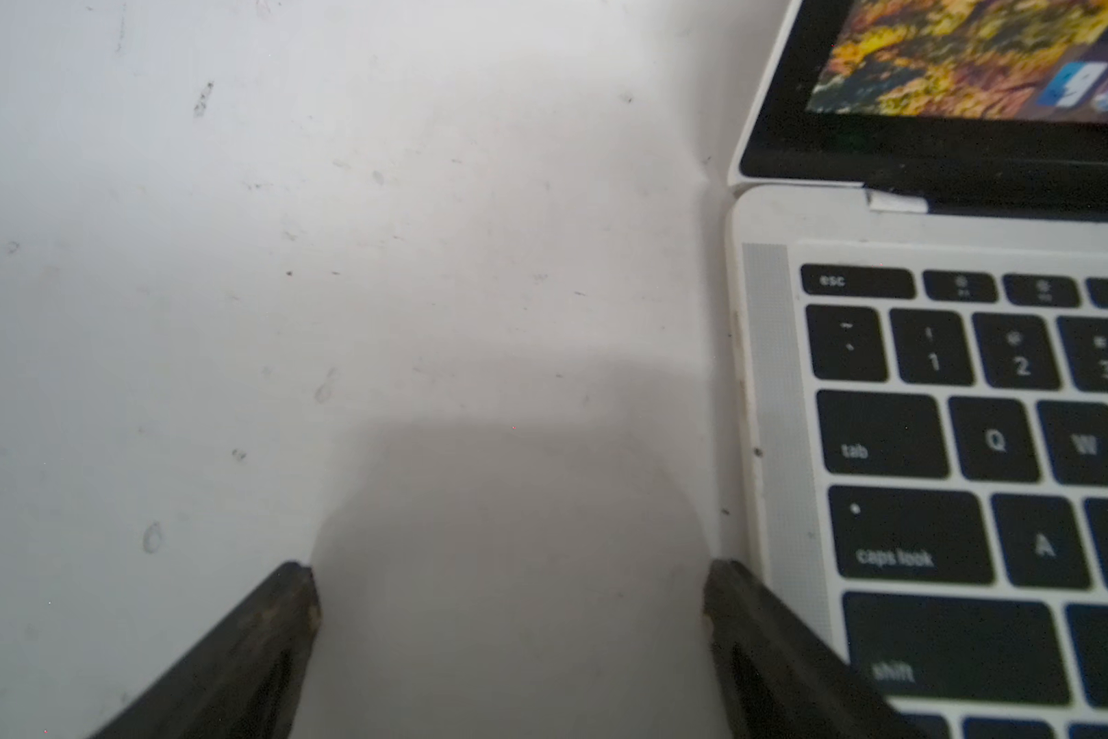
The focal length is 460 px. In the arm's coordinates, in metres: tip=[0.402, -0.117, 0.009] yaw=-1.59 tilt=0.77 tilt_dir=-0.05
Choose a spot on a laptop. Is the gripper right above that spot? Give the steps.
Laptop: pixel (952, 233)
Where the gripper would land: (513, 576)
Error right in the image: about 0.111 m
Error up in the image: about 0.074 m
Image right, in the arm's axes = (cos(yaw), sin(yaw)) = (cos(-1.59), sin(-1.59)) = (-0.019, -1.000)
Image up, in the arm's axes = (-sin(yaw), cos(yaw)) = (1.000, -0.019)
Move = error right * image right + error up * image up = 0.111 * (-0.019, -1.000) + 0.074 * (1.000, -0.019) = (0.072, -0.112) m
New position = tip + move = (0.402, -0.117) + (0.072, -0.112) = (0.474, -0.229) m
Distance to move = sqrt(0.072^2 + (-0.112)^2) = 0.133 m
Lined up (within 0.02 m)? 0.133 >= 0.02, so no
